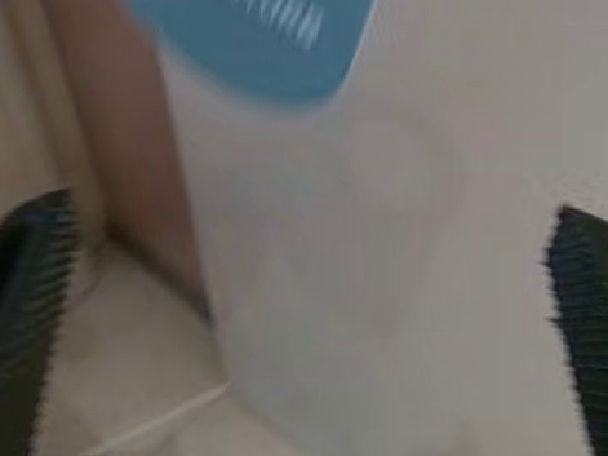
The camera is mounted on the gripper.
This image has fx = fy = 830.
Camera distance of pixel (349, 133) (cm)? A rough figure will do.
57 cm
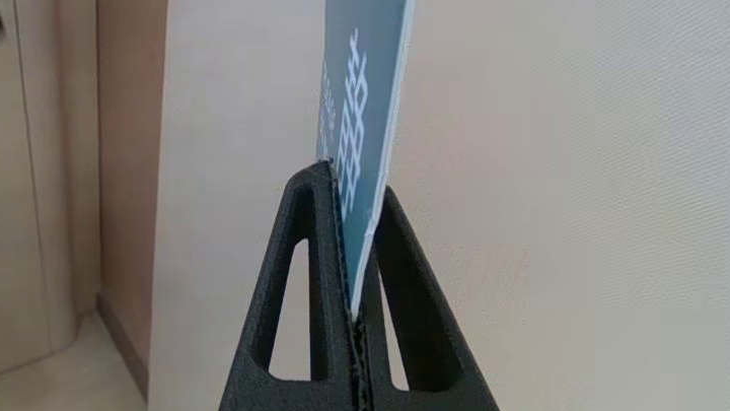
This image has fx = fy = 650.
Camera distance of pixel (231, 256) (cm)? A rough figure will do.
51 cm
